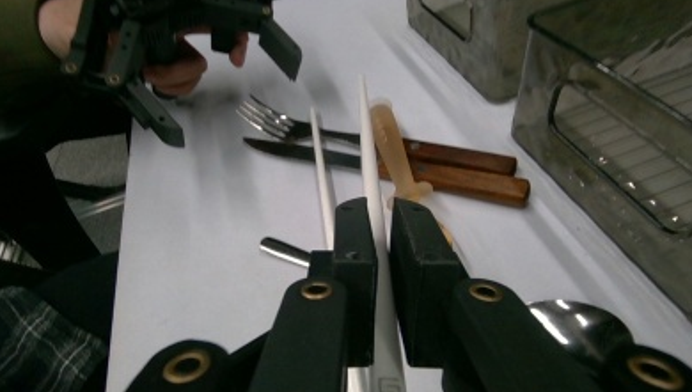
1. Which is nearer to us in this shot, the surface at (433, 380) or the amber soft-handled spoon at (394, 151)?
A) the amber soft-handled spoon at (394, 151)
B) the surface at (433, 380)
B)
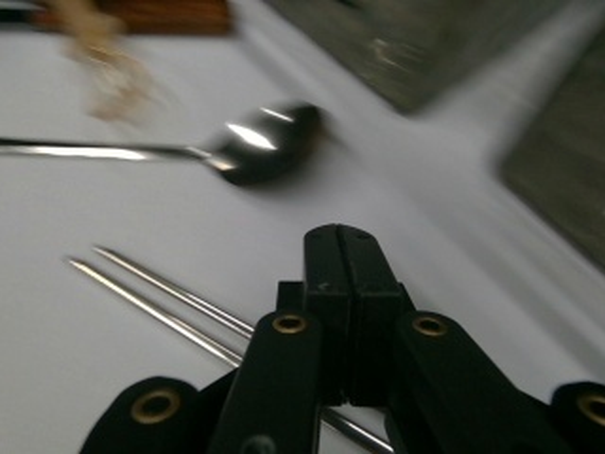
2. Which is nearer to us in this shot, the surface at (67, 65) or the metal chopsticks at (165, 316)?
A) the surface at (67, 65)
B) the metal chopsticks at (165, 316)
B)
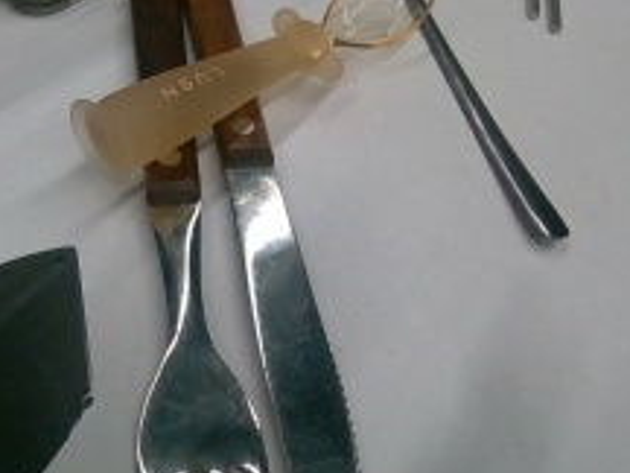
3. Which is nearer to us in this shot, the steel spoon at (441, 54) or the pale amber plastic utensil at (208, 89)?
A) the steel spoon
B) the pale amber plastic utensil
B)
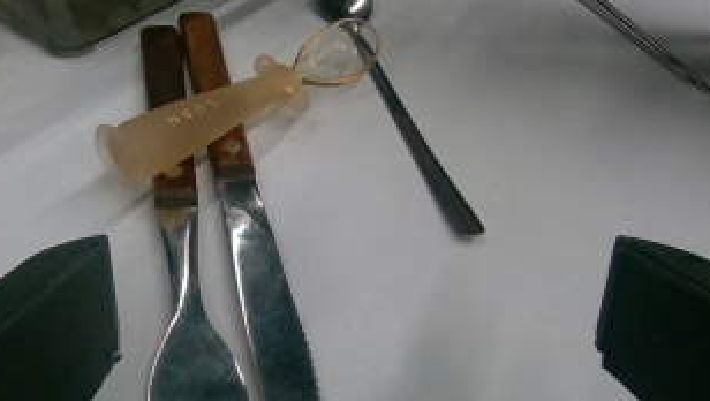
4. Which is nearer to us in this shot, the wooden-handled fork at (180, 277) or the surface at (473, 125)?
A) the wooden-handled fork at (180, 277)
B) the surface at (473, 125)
A)
